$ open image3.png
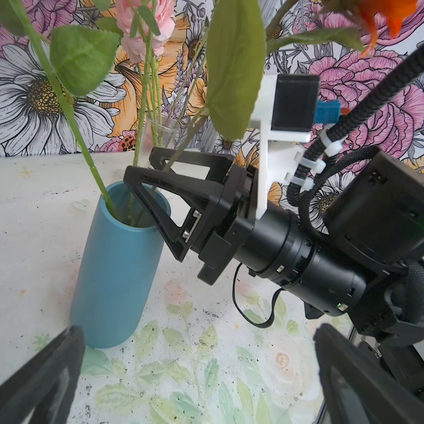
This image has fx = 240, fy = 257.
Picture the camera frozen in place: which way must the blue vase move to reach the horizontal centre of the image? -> right
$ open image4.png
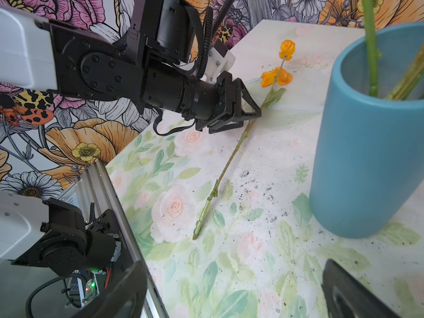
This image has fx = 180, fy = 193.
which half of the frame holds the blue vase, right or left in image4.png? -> right
